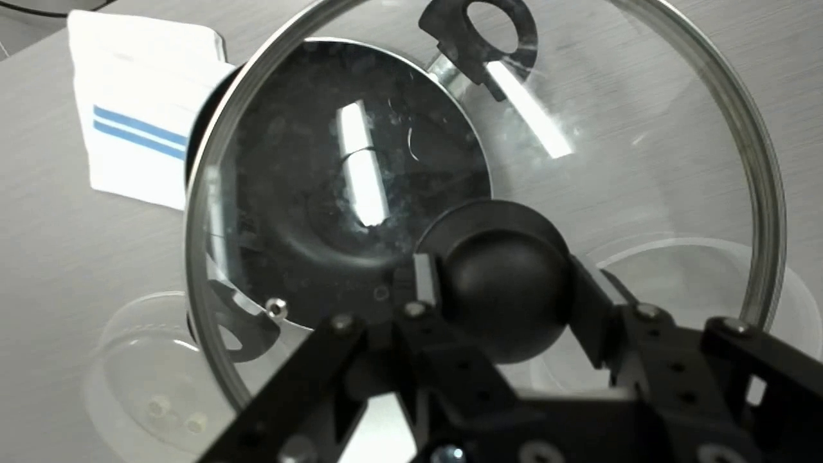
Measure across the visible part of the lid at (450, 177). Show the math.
Actual span: about 24.7 cm
Edge pixels: (186, 218), (765, 129)
Span in the image = sqrt((765 - 186)^2 + (218 - 129)^2) = 586 px
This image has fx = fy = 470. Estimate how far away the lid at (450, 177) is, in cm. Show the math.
Depth = focal length * actual span / span in the image = 470 * 24.7 / 586 = 19.8 cm
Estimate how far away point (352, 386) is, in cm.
11.4
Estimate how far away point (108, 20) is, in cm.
42.6
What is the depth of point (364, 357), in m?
0.114
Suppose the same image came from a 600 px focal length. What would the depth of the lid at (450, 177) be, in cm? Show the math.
Depth = focal length * actual span / span in the image = 600 * 24.7 / 586 = 25.3 cm
